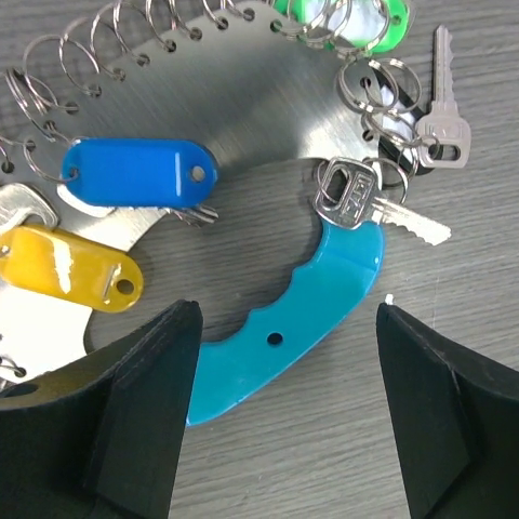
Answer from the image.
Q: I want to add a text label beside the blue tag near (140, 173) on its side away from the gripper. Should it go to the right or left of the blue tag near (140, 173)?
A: left
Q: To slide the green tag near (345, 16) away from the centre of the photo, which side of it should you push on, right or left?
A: left
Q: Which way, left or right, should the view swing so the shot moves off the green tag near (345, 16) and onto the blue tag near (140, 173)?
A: left
